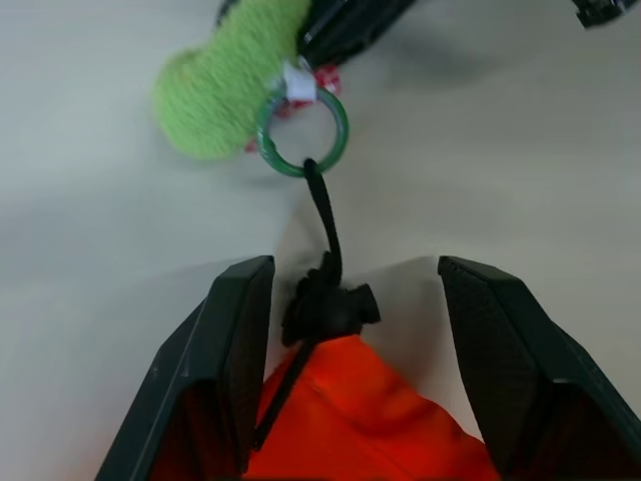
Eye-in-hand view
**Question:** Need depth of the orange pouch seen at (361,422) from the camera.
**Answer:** approximately 9.3 cm

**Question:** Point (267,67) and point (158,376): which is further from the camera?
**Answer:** point (267,67)

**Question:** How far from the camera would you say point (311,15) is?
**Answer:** approximately 10.3 cm

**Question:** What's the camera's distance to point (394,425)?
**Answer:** approximately 9.3 cm

